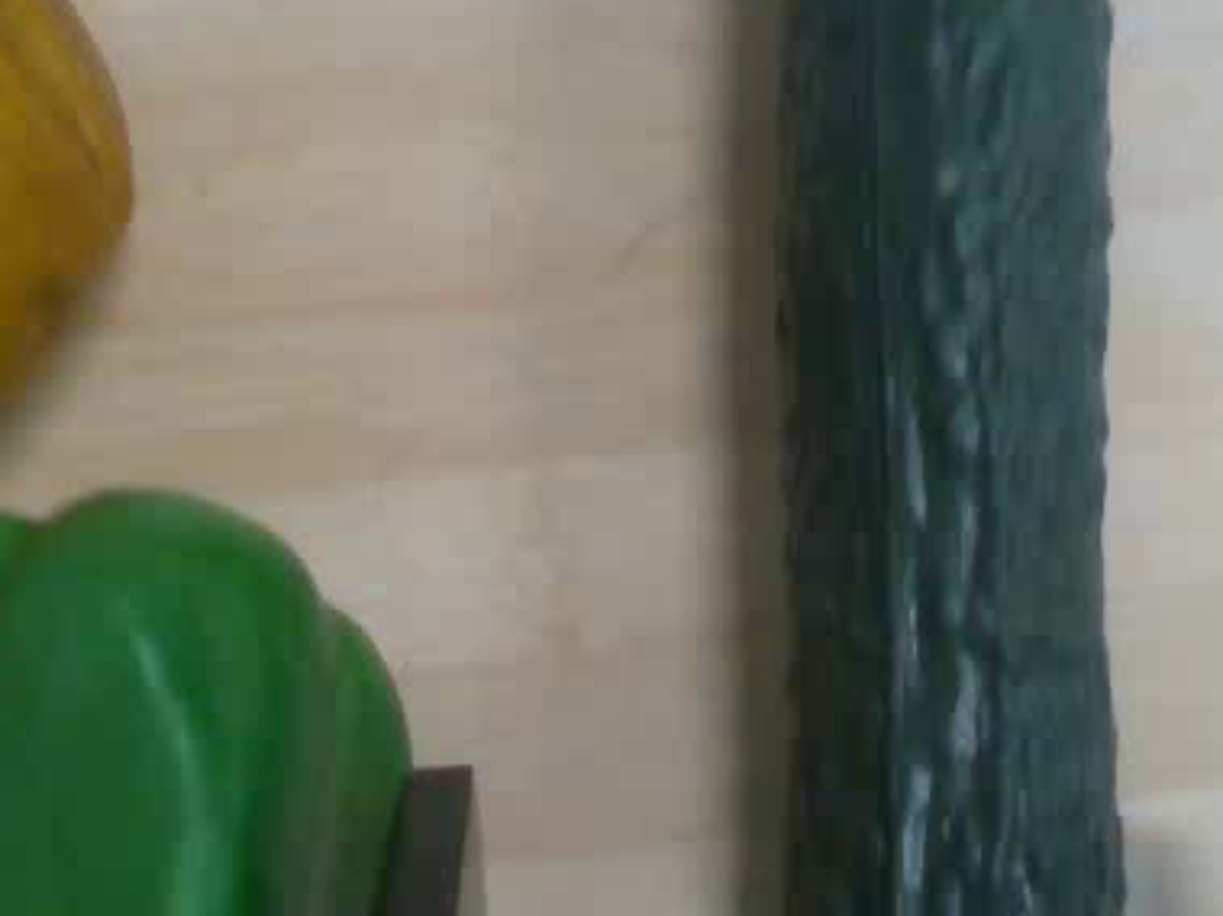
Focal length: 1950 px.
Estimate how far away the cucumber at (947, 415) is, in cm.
21.2
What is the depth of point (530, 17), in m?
0.278
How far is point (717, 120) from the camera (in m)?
0.272
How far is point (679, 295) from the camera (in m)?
0.263
